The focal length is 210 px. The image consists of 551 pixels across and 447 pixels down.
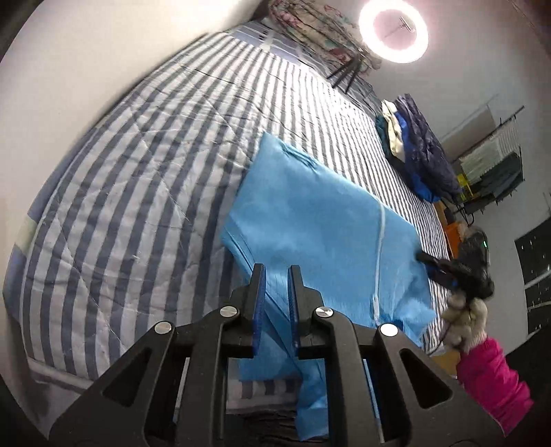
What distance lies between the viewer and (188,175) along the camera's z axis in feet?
0.648

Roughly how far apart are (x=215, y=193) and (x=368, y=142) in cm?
47.5

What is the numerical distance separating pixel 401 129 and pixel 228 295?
0.614 meters

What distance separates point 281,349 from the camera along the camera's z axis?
15.4 cm

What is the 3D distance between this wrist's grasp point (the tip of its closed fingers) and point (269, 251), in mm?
50

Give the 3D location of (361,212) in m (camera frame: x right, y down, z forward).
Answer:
(0.104, -0.007, 0.245)

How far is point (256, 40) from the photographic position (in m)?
0.566

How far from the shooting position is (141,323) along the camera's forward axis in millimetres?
122

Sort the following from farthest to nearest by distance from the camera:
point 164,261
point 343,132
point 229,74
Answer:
1. point 343,132
2. point 229,74
3. point 164,261

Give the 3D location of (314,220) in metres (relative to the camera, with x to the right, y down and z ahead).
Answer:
(0.039, 0.002, 0.215)

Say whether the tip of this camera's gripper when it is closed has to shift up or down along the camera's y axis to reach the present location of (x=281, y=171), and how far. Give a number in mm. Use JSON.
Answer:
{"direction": "up", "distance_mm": 83}

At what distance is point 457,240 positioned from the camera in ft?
4.599

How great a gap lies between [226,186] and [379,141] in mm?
576

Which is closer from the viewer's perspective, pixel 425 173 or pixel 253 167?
pixel 253 167

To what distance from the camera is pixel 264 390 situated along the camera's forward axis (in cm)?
14.2

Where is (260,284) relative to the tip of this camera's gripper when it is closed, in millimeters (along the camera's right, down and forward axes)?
(-7, -4, -34)

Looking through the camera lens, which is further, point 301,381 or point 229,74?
point 229,74

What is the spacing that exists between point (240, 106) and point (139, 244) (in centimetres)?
24.5

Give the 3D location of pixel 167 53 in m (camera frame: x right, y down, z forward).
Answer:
(-0.196, -0.298, 0.257)

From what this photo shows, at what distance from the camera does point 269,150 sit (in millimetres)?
221

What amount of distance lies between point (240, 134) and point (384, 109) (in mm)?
594

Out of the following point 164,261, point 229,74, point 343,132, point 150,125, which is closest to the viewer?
point 164,261

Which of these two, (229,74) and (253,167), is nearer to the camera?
(253,167)

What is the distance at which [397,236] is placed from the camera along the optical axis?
10.98 inches

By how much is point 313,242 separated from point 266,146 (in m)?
0.114

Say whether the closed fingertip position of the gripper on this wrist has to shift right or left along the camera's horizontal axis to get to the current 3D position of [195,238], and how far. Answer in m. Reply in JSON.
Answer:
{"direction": "left", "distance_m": 0.071}

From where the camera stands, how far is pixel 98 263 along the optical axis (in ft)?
0.396
